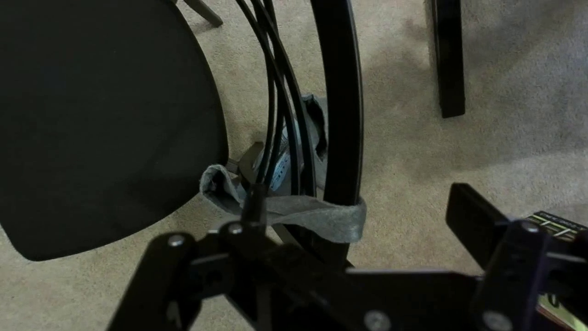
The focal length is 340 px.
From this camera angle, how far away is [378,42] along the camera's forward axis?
1.097 m

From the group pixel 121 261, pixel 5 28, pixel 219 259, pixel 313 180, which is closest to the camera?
pixel 219 259

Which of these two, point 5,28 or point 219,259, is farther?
point 5,28

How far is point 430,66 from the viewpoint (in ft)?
3.722

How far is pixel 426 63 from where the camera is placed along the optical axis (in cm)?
113.0

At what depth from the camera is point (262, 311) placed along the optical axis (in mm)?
100

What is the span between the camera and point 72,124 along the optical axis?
0.568m

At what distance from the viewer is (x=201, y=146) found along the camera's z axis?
620 mm

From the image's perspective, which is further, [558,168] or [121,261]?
[558,168]

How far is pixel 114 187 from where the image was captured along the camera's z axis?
0.609 metres

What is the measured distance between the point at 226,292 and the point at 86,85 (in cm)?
57.8

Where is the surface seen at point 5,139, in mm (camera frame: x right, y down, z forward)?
(-478, -45, 554)

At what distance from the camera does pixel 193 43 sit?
60.4 cm

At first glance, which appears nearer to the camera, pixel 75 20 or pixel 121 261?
pixel 75 20

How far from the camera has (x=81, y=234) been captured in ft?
2.037

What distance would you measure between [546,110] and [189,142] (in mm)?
1266

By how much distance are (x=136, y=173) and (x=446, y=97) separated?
953 mm

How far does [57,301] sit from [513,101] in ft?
5.633

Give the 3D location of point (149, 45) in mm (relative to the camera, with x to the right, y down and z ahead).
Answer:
(-251, -206, 574)

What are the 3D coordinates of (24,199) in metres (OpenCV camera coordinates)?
(-0.469, 0.058, 0.580)

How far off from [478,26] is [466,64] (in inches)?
4.84

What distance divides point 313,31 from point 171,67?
2.003 feet

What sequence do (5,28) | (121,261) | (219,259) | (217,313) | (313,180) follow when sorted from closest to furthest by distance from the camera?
(219,259), (313,180), (5,28), (121,261), (217,313)
